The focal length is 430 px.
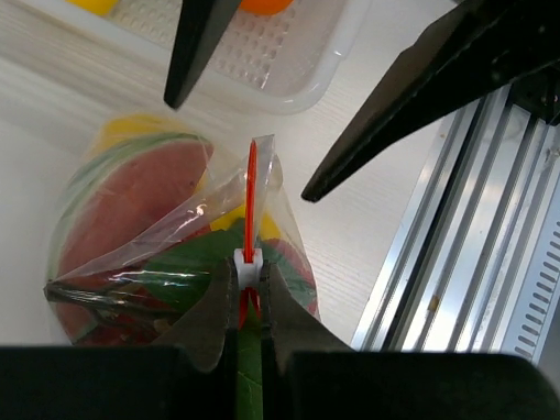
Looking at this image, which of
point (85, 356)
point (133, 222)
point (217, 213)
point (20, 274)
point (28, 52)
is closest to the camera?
point (85, 356)

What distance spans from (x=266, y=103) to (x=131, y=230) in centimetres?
13.3

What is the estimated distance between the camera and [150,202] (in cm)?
21.3

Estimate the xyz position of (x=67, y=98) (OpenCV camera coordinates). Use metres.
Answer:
(-0.183, -0.096, 0.360)

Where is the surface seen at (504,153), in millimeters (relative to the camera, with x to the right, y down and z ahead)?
(222, -56, 434)

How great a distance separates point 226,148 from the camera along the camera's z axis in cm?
37.8

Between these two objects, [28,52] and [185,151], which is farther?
[28,52]

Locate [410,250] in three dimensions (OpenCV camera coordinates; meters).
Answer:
(0.119, 0.037, 0.396)

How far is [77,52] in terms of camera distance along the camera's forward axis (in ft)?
1.21

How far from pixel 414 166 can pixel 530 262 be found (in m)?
0.15

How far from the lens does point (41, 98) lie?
35.6 cm

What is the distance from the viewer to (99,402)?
36 mm

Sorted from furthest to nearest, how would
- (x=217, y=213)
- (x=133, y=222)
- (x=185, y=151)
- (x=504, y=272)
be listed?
1. (x=504, y=272)
2. (x=185, y=151)
3. (x=133, y=222)
4. (x=217, y=213)

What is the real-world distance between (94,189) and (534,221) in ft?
1.32

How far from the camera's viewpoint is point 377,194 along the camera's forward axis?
40.0cm

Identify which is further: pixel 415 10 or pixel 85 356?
pixel 415 10

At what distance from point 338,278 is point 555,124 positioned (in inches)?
11.08

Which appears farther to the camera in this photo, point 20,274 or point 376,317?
point 376,317

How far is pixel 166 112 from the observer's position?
0.37 metres

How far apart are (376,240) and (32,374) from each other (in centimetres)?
37.5

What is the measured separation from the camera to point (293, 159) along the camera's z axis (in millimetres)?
389

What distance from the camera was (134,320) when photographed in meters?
0.15

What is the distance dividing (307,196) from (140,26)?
29.9 cm
